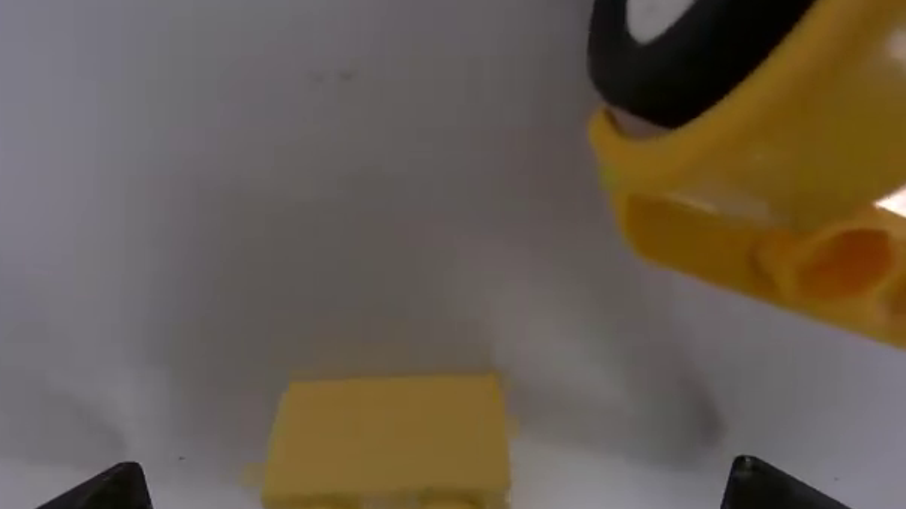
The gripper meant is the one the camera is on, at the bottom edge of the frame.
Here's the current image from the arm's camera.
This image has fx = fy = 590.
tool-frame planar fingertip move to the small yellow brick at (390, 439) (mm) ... 7 left, then 19 up
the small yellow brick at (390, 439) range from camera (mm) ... 79
